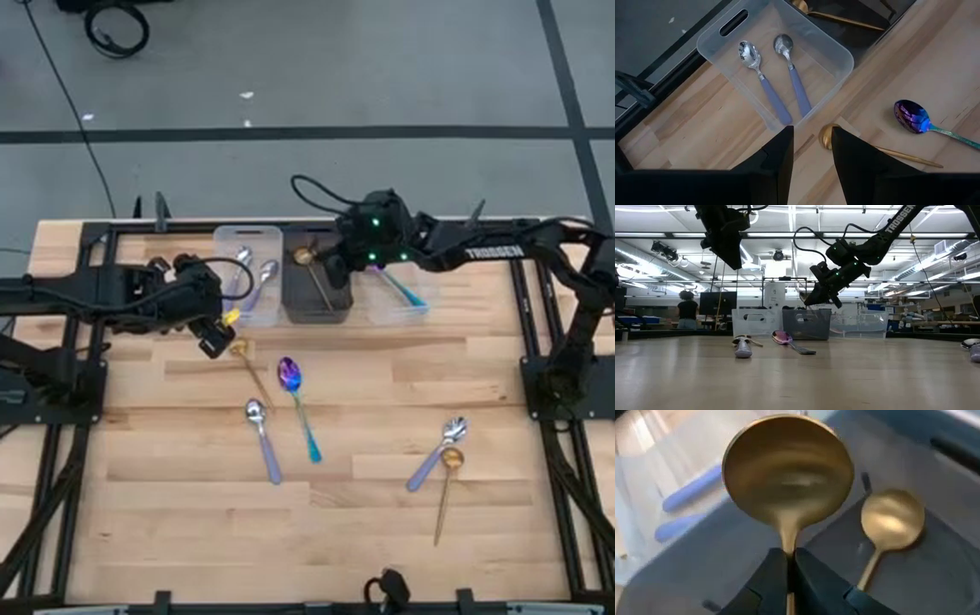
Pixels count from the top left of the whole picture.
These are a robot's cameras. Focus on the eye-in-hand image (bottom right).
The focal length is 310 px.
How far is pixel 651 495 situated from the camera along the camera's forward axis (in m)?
0.322

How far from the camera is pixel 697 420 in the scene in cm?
36.1

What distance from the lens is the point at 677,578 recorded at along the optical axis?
0.186 meters

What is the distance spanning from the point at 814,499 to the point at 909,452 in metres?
0.112

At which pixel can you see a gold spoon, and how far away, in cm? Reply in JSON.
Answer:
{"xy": [786, 468], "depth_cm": 10.6}

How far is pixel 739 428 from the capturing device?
0.326 meters

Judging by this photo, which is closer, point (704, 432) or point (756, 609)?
point (756, 609)

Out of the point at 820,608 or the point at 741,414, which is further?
the point at 741,414

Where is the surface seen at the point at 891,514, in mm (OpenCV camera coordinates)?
(61, 1, 209)

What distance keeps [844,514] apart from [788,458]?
134 mm

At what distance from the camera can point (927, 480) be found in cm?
20.2

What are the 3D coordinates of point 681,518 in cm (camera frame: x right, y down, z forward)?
(-11.3, 0.6, 28.8)

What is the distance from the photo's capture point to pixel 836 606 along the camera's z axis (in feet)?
0.222

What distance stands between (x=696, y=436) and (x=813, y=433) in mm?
279

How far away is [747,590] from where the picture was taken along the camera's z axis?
7.2 cm

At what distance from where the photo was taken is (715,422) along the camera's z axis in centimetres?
34.5

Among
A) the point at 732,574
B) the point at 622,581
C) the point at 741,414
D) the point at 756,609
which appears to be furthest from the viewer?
the point at 741,414

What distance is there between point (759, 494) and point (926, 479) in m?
0.136
